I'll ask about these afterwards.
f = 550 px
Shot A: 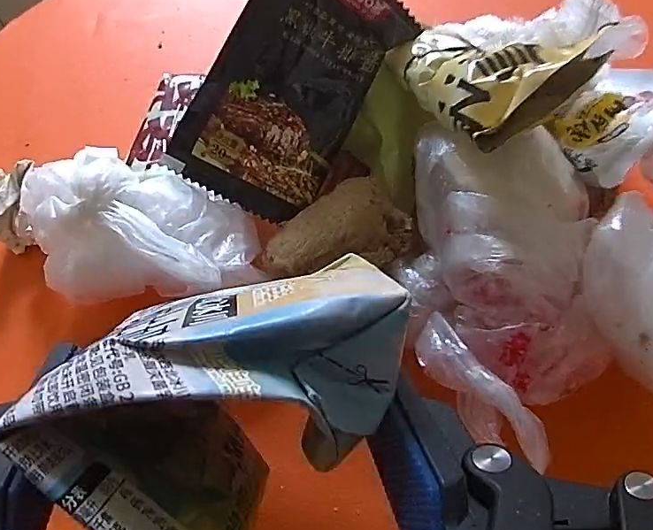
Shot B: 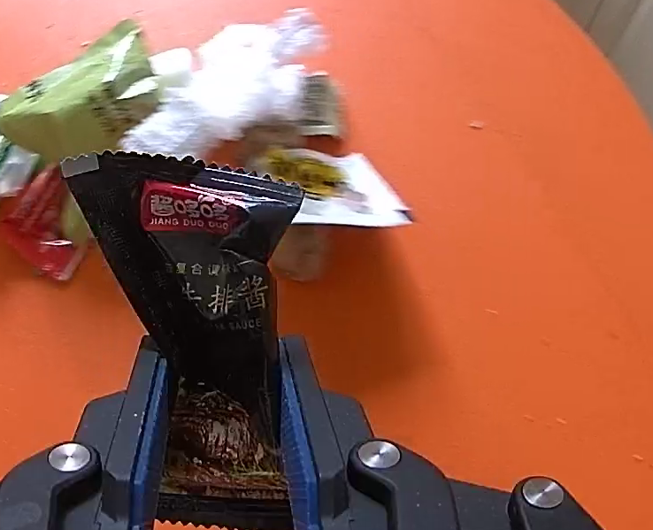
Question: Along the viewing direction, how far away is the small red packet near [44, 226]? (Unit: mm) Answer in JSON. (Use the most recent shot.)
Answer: {"result_mm": 194}

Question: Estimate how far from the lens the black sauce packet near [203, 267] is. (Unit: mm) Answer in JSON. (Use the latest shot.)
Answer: {"result_mm": 104}

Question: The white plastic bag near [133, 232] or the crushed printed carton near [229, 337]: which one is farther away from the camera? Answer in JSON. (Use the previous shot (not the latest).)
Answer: {"result": "white plastic bag"}

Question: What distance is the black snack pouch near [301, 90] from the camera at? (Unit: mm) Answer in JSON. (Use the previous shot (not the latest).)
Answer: {"result_mm": 156}

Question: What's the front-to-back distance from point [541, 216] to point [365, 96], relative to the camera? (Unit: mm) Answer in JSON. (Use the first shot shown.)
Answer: {"result_mm": 34}

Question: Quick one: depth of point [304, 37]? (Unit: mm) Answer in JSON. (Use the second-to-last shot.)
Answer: {"result_mm": 150}

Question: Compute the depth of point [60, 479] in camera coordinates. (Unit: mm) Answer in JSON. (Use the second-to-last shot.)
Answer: {"result_mm": 71}

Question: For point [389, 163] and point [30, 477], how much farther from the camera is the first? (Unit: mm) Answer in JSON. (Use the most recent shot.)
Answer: {"result_mm": 159}

